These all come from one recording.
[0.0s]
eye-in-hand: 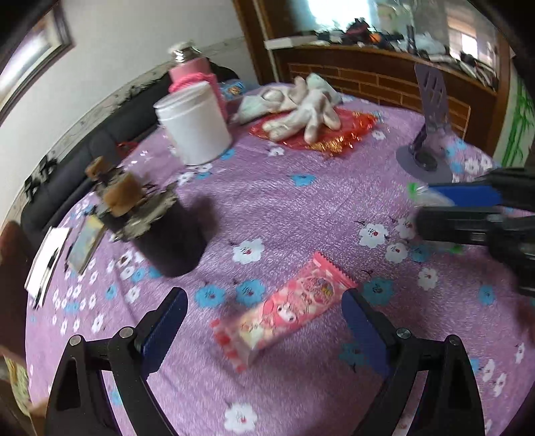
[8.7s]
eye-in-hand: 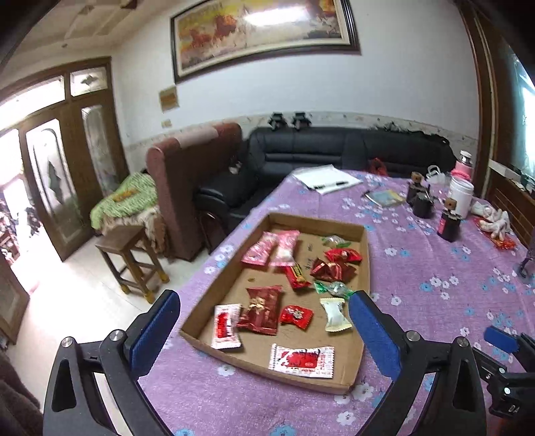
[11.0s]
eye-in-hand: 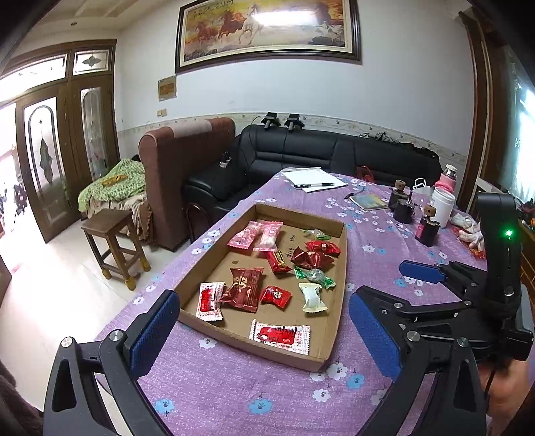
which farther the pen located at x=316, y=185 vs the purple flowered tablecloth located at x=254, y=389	The pen.
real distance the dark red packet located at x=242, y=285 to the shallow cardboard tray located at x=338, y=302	132 millimeters.
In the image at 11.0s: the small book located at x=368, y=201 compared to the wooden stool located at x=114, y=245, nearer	The small book.
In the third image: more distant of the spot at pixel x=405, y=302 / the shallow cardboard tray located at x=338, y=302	The shallow cardboard tray located at x=338, y=302.
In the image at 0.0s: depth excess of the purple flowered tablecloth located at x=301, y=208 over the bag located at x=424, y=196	82 millimeters.
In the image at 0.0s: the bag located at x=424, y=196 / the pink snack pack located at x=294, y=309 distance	109 millimeters.
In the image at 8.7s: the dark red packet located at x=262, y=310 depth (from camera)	252 millimeters.
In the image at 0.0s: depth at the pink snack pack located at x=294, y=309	120 millimeters.
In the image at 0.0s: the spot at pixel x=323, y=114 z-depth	242 millimeters.
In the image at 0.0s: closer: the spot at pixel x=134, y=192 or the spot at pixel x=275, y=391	The spot at pixel x=275, y=391.
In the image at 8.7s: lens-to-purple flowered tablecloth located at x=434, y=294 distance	241 millimeters.
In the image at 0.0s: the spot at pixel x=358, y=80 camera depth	640 millimeters.
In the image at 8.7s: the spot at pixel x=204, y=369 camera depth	199 millimeters.
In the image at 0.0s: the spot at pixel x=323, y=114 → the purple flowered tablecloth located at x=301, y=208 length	161 millimeters.
